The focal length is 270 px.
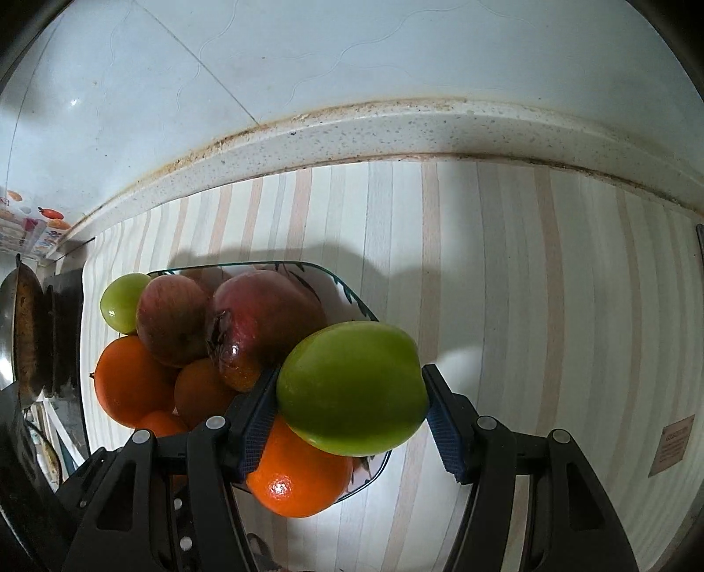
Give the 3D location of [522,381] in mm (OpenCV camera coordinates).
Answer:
(102, 47, 132)

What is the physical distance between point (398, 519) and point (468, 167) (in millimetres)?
242

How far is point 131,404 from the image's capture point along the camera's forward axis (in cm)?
13.2

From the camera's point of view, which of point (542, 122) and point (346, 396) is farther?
point (542, 122)

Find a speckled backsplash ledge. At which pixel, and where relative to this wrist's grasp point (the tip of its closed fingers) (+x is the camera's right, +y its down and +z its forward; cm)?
(396, 128), offset (2.8, -14.6, 1.6)

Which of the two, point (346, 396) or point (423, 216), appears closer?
point (346, 396)

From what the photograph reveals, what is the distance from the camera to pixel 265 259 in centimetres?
19.0

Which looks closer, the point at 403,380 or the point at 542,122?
the point at 403,380

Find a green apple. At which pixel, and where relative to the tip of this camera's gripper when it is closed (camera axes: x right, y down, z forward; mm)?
(352, 387), offset (0, -10, -50)

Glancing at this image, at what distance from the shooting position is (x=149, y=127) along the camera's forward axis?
0.14 m

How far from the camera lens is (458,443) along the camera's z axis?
0.07 m

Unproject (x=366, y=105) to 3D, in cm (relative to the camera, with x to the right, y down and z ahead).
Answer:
(1.0, -12.1, 13.7)

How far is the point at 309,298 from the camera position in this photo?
0.421 feet

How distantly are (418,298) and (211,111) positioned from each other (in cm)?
18.8

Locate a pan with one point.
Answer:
(22, 334)

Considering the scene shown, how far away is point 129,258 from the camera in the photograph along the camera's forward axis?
0.26 m

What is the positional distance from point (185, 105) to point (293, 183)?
0.11m

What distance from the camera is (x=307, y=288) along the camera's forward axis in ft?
0.47

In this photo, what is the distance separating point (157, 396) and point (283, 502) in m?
0.12

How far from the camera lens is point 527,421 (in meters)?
0.13

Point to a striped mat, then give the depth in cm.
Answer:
[528,286], 13.8 cm
